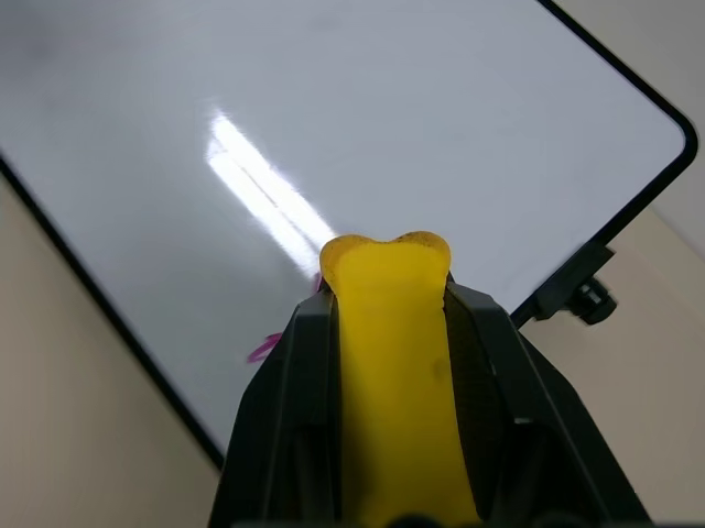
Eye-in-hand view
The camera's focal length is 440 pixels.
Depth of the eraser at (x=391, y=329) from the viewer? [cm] 9.0 cm.
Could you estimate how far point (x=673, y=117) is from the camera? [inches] 6.3 in.
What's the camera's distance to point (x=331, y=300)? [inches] 3.7 in.
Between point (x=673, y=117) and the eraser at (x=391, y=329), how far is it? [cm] 14.8 cm.
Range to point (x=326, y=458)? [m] 0.063 m.
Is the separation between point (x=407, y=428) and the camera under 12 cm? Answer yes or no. Yes.
